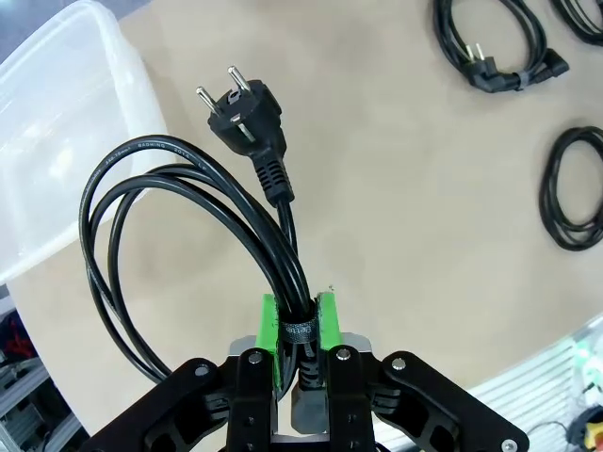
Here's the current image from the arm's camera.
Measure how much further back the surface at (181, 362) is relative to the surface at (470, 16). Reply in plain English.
Close to 87 millimeters.
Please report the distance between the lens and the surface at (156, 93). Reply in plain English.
Estimated at 340 millimeters.
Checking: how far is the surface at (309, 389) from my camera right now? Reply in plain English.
The camera is 143 millimeters from the surface at (309, 389).
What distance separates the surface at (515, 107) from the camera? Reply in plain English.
Roughly 322 millimeters.
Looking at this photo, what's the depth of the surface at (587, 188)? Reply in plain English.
Looks like 330 millimeters.
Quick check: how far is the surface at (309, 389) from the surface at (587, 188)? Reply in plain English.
432 millimeters
